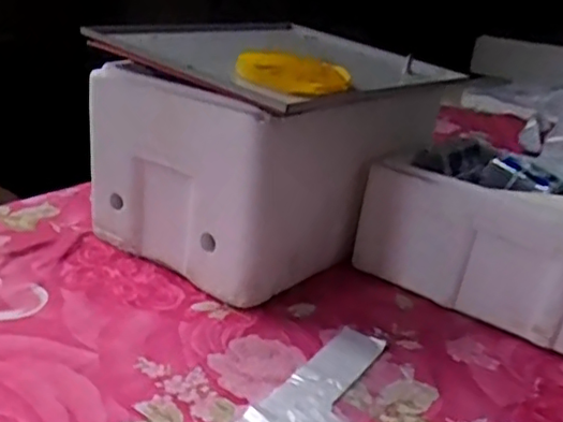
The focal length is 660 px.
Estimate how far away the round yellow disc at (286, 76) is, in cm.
76.3
